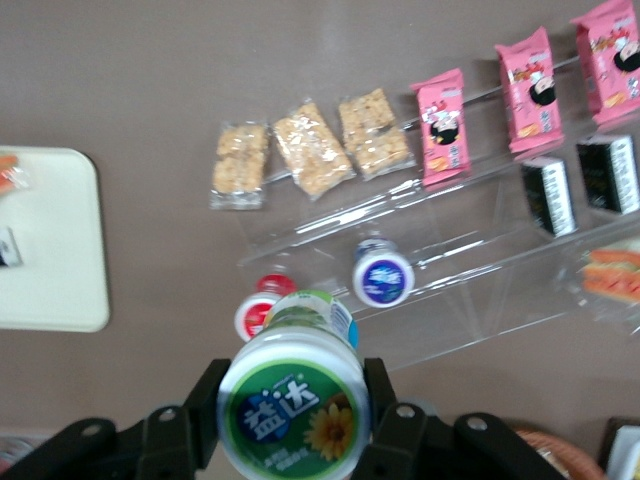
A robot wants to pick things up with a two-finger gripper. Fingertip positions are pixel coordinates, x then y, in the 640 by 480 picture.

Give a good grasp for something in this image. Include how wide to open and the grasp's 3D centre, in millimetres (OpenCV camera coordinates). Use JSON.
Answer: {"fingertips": [[409, 137], [465, 126]], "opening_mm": 69, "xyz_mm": [137, -132, 466]}

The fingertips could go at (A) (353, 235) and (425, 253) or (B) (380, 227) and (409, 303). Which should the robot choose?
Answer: B

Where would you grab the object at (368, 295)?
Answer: [[344, 284], [416, 259]]

